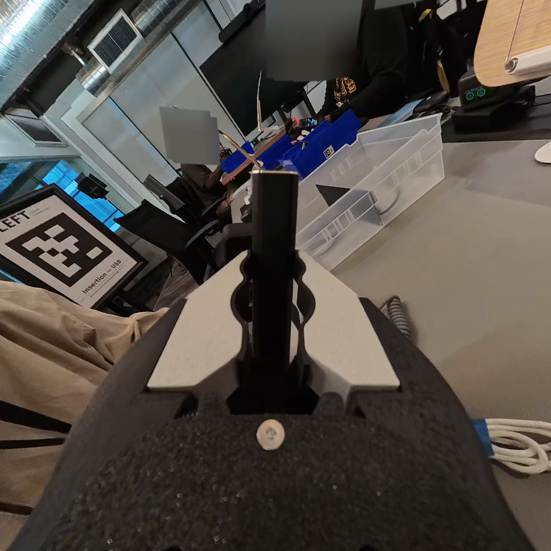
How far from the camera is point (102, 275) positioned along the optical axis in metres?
0.649

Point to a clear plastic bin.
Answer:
[382,185]

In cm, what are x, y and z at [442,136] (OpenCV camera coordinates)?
(36.1, -30.1, 50.0)

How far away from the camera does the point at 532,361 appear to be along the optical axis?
0.592ft

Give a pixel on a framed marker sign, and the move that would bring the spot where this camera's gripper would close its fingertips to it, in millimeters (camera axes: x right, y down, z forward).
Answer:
(59, 247), offset (-554, -57, 442)

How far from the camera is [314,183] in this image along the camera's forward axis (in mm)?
535

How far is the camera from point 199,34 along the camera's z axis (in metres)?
3.895

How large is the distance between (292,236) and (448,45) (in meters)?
1.502

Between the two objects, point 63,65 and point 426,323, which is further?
point 63,65

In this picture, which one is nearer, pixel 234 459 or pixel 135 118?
pixel 234 459

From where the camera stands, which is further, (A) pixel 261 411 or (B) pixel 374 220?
(B) pixel 374 220

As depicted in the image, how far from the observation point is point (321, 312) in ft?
0.285

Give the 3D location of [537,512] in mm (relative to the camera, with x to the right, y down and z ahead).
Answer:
(154, 139, 136)

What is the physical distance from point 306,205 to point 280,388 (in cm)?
47.2

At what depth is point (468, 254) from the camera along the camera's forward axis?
0.902 feet

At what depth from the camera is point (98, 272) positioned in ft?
2.113

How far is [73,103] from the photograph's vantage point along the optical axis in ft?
12.746

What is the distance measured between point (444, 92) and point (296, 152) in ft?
1.905

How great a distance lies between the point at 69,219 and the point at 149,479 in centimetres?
81.9
